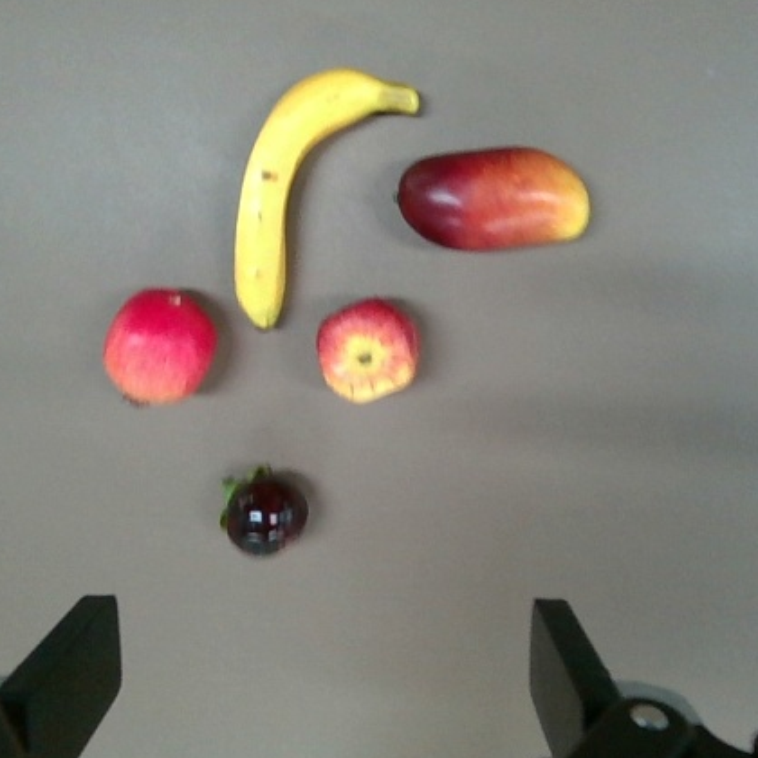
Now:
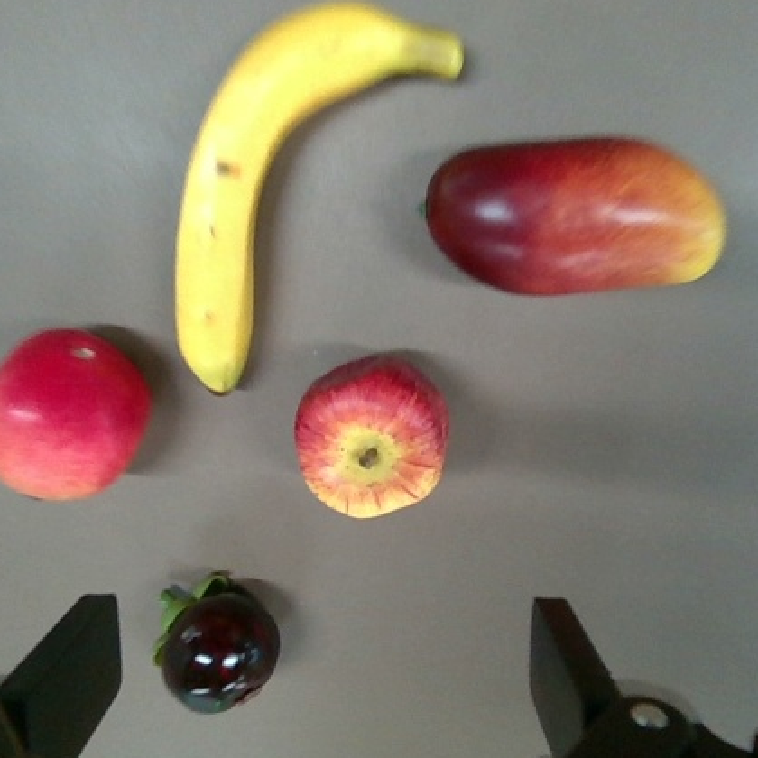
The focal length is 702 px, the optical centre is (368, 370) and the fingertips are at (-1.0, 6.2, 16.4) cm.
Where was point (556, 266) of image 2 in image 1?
[482, 230]
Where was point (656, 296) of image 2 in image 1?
[547, 251]
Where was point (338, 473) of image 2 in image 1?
[345, 369]
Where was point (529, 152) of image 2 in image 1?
[460, 158]
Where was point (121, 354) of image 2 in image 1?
[198, 305]
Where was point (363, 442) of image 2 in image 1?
[361, 347]
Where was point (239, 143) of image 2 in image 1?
[276, 159]
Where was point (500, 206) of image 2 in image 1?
[444, 193]
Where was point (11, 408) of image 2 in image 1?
[129, 336]
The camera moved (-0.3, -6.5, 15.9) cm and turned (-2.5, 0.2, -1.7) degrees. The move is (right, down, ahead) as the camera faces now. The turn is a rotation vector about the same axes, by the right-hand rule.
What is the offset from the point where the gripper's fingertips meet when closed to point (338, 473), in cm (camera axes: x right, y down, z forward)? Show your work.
Same point in image 1: (345, 369)
Lens distortion: small
With the camera's turn undone = (345, 369) rotated by (2.5, -0.2, 1.7) degrees = (343, 338)
Parallax in y = 338 - 473 = -135 px
Pixels from centre = 338 - 370 = -32 px
Depth = (focal length * move down - pixels from centre * move ahead) / parallax = (702 * (-6.5) - (-32) * 15.9) / (-135) = (-4563 - (-508.8)) / (-135) = -4054.2 / (-135) = 30.0 cm
Right of the camera = (x - centre x) * depth / focal length = (338 - 368) * 30.0 / 702 = -1.3 cm
Down from the camera = (y - centre y) * depth / focal length = (473 - 370) * 30.0 / 702 = 4.4 cm
From the fingertips = (right, down, depth) - fingertips = (-1.3, 4.4, 30.0) - (-1.0, 6.2, 16.4) = (-0.3, -1.8, 13.6) cm
Between the fingers? no
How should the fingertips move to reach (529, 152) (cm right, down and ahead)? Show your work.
Same point in image 1: (460, 158)
Lens distortion: small
With the camera's turn undone = (460, 158) rotated by (2.5, -0.2, 1.7) degrees = (466, 127)
Parallax in x = 466 - 529 = -63 px
Pixels from centre = 466 - 368 = 98 px
Depth = (focal length * move right - pixels from centre * move ahead) / parallax = (702 * (-0.3) - 98 * 15.9) / (-63) = (-210.6 - 1558.2) / (-63) = -1768.8 / (-63) = 28.1 cm
Right of the camera = (x - centre x) * depth / focal length = (529 - 368) * 28.1 / 702 = 6.4 cm
Down from the camera = (y - centre y) * depth / focal length = (152 - 370) * 28.1 / 702 = -8.7 cm
From the fingertips = (right, down, depth) - fingertips = (6.4, -8.7, 28.1) - (-1.0, 6.2, 16.4) = (7.4, -14.9, 11.7) cm
Between the fingers? no
